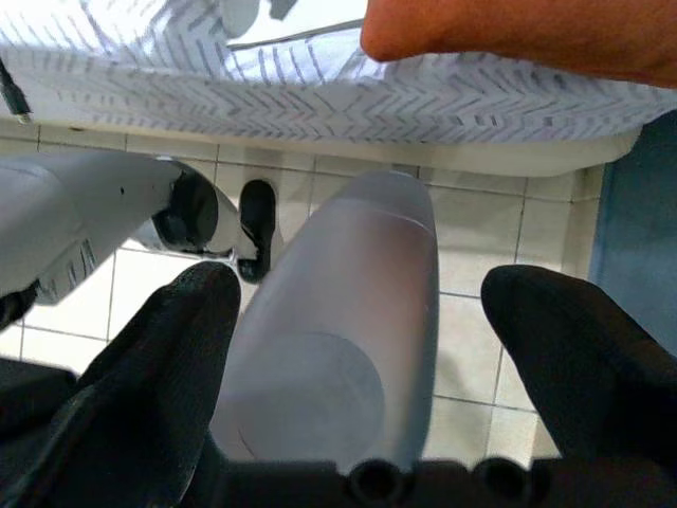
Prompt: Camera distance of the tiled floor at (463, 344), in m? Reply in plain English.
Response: Seen from the camera, the tiled floor at (463, 344) lies at a depth of 0.728 meters.

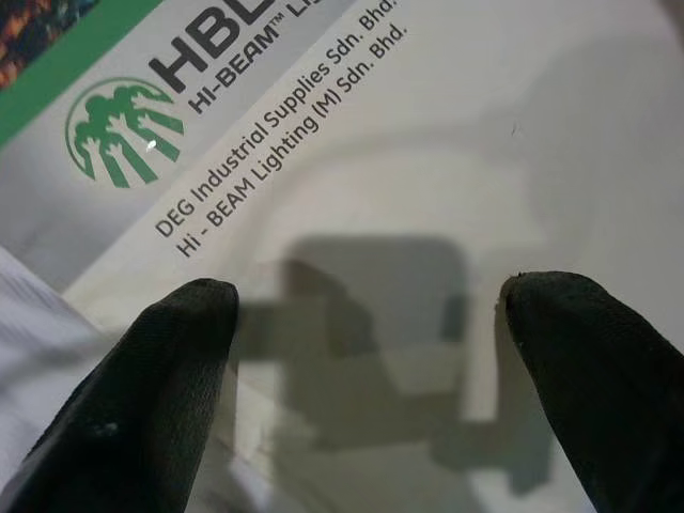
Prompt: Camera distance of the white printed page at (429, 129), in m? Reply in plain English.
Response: Seen from the camera, the white printed page at (429, 129) lies at a depth of 0.112 meters.

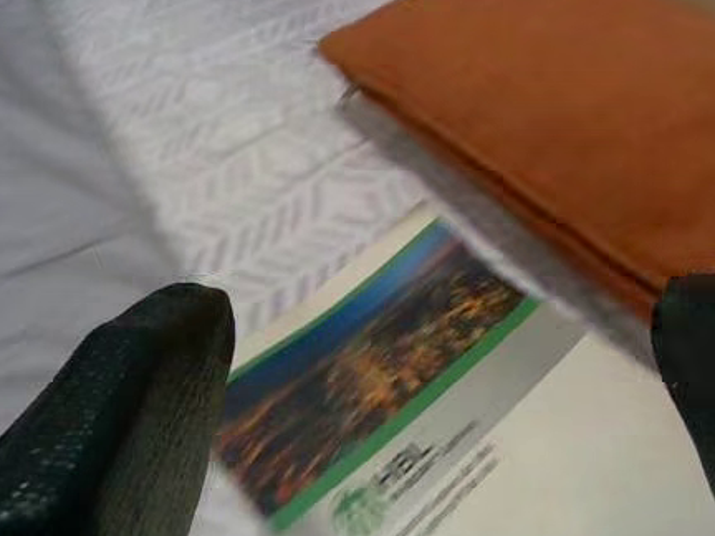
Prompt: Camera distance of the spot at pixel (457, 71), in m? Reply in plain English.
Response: Seen from the camera, the spot at pixel (457, 71) lies at a depth of 0.415 meters.

